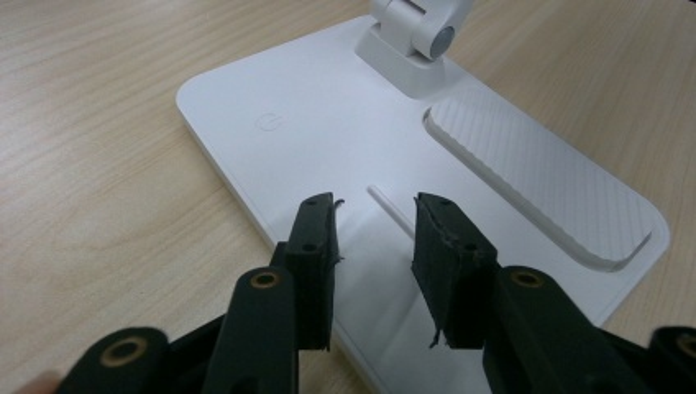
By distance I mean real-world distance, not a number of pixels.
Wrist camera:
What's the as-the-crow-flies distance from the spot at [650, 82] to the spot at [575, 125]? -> 7.9 cm
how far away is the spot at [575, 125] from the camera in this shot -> 18.4 cm
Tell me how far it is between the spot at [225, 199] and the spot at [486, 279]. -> 10.0 cm
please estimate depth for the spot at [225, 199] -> 13.6 cm
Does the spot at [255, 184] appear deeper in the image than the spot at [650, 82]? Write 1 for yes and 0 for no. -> 0
